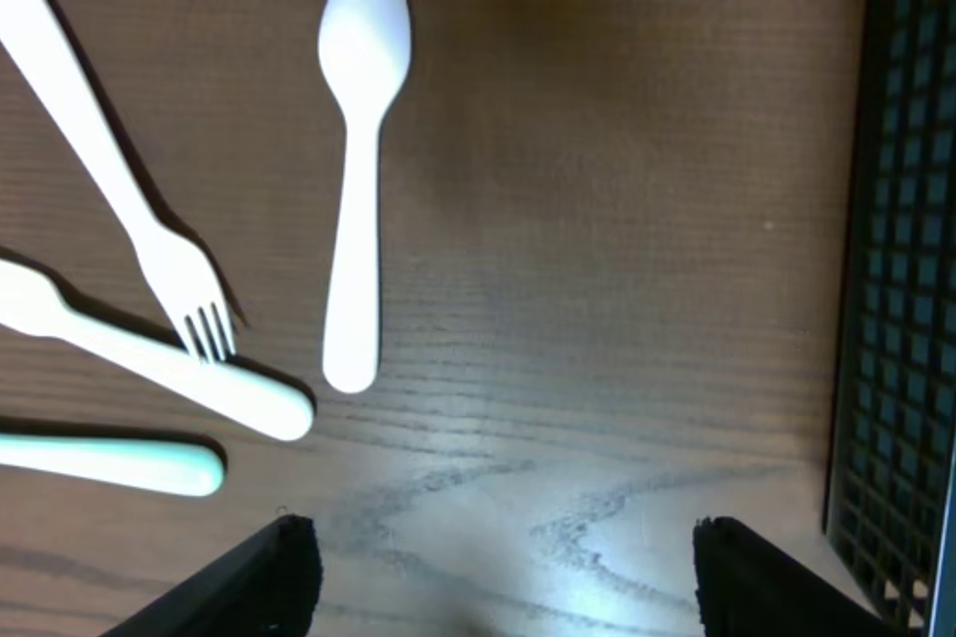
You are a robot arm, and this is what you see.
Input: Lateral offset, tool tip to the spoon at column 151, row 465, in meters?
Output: left: 0.145 m
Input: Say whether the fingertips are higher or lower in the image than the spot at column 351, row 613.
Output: higher
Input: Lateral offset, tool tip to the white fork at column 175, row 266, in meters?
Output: left: 0.126 m
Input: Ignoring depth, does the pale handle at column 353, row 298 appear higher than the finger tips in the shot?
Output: yes
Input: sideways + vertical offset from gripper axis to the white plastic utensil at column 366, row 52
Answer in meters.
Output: left: 0.048 m, up: 0.068 m
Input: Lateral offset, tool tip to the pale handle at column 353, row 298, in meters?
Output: left: 0.057 m
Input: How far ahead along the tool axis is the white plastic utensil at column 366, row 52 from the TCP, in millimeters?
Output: 168 mm
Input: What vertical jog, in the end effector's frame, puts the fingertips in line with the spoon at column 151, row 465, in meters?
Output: down: 0.086 m
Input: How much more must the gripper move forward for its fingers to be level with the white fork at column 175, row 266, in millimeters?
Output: 150 mm
